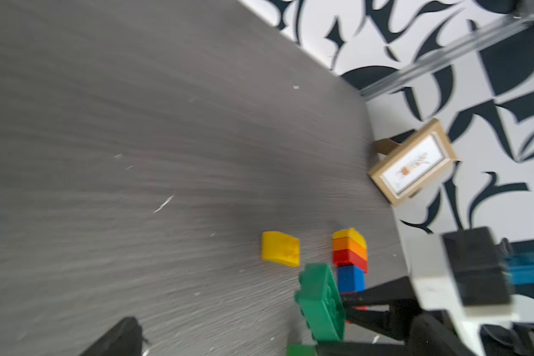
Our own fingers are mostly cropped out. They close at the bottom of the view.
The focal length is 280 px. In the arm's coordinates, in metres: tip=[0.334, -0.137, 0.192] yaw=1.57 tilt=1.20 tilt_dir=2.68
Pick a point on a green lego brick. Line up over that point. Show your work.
Green lego brick: pixel (318, 299)
Going straight down, the gripper lands at: (85, 341)
Offset right in the image ≈ 0.106 m
Offset up in the image ≈ 0.025 m
Image right, in the arm's axes = (cos(yaw), sin(yaw)) = (cos(1.57), sin(1.57)) = (0.001, 1.000)
Image up, in the arm's axes = (-sin(yaw), cos(yaw)) = (-1.000, 0.001)
Move = offset right · image right + offset up · image up = 0.106 · (0.001, 1.000) + 0.025 · (-1.000, 0.001) = (-0.025, 0.106) m
Goal = tip + move = (0.334, -0.137) + (-0.025, 0.106) = (0.309, -0.031) m
Length of the move = √((-0.025)² + 0.106²) = 0.109 m
Lined up before moving (within 0.02 m)? 0.109 ≥ 0.02, so no
